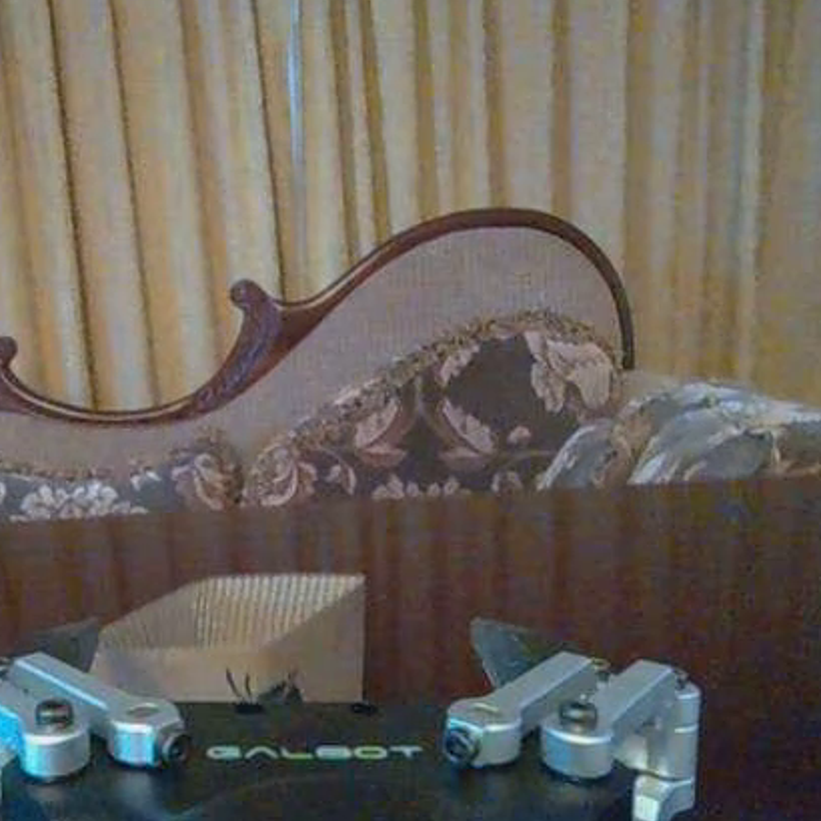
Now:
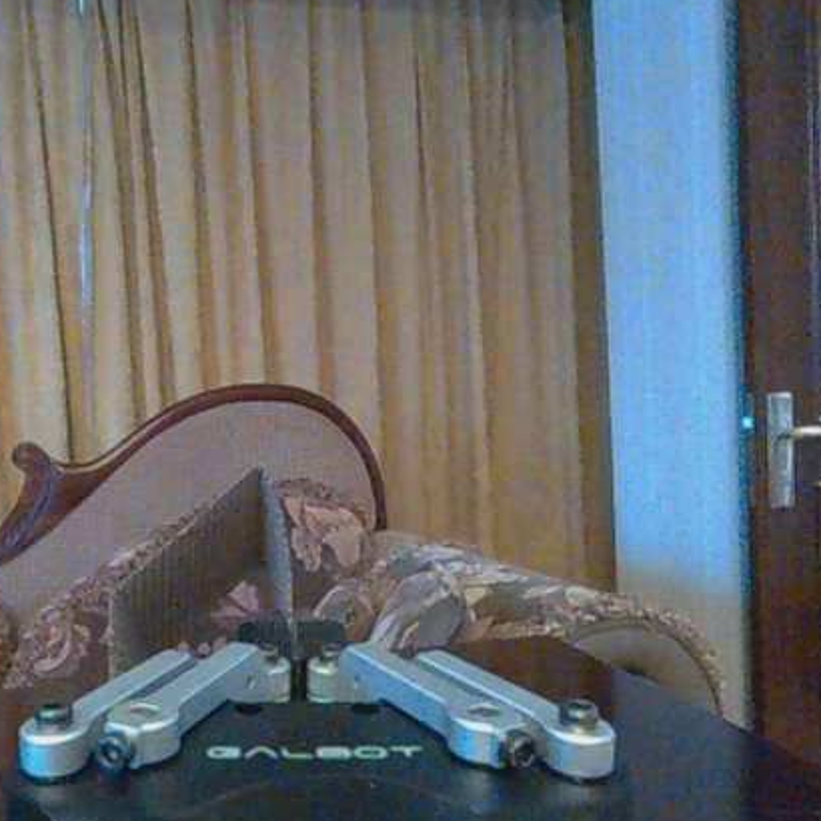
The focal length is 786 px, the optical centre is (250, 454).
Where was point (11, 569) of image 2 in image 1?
[233, 408]
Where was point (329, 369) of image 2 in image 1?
[565, 191]
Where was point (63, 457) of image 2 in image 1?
[277, 296]
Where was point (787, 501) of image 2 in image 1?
out of view
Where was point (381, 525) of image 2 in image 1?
[628, 364]
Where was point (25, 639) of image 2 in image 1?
[251, 476]
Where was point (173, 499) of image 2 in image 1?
[397, 336]
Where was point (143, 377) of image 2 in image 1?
[356, 209]
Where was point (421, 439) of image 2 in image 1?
[671, 270]
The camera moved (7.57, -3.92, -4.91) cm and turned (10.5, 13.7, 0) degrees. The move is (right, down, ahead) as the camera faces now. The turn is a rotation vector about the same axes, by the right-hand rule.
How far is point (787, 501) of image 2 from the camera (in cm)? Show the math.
In image 1: out of view, so can't triangulate
Depth by eye ≈ 162.1 cm
